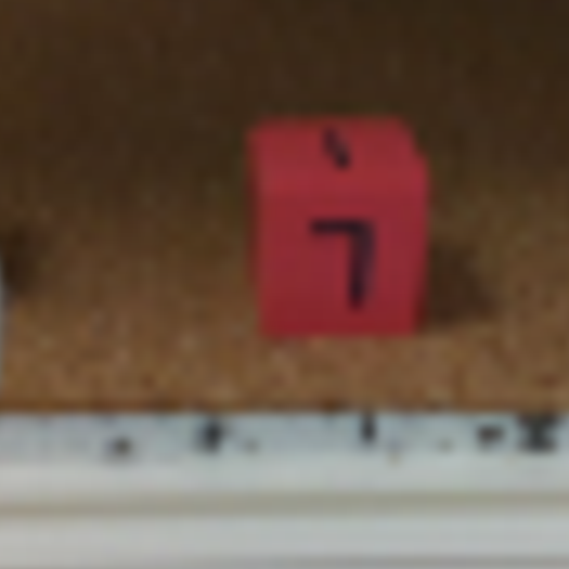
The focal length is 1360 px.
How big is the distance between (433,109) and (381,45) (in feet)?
0.190

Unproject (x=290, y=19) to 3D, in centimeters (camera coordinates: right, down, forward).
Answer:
(0.2, -9.3, 47.5)

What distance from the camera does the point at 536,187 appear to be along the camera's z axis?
0.356 m

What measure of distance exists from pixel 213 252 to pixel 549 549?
11.1 cm

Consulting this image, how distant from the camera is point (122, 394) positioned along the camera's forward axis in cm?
26.8

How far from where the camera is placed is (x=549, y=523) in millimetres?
260

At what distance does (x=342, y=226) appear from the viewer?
0.921 ft

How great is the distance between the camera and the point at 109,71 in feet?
1.401

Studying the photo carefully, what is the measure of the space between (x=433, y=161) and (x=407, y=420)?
0.119 m

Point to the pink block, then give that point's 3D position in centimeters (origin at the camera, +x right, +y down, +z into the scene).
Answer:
(342, 226), at (1.2, -1.2, 28.1)

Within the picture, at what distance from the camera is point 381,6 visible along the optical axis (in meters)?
0.488

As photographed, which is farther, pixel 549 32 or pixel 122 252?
pixel 549 32

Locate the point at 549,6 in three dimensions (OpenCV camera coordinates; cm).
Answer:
(9.6, -10.1, 49.2)

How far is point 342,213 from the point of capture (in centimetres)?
27.5

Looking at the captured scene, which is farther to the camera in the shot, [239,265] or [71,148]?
[71,148]

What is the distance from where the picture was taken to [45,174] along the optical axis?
35.8 centimetres

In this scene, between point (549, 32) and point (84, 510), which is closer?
point (84, 510)

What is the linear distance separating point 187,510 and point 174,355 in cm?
3.5
